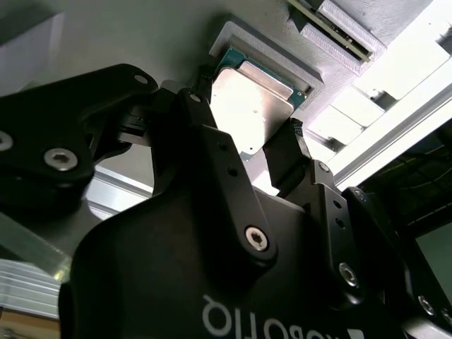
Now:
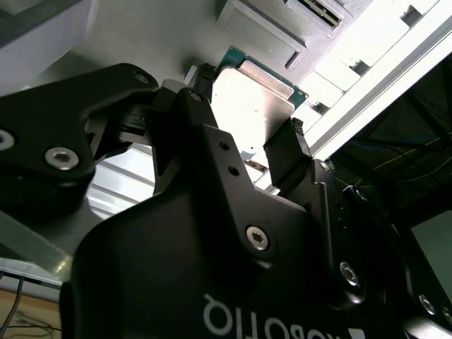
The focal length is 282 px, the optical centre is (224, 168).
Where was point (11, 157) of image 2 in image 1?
on the gripper
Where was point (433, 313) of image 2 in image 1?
on the gripper
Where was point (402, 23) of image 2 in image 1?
[439, 49]
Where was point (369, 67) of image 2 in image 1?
[396, 100]
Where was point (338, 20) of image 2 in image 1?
[368, 53]
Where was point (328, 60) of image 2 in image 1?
[346, 92]
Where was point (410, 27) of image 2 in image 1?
[450, 55]
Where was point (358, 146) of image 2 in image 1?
hidden
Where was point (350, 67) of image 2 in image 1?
[372, 98]
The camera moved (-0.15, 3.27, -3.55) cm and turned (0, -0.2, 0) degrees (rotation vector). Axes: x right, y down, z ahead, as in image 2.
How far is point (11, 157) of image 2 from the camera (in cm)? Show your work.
Match in image 1: it moves with the camera, so can't triangulate
Depth by eye: about 5.9 cm
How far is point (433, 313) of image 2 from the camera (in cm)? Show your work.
Match in image 1: it moves with the camera, so can't triangulate
Depth by eye: about 8.7 cm
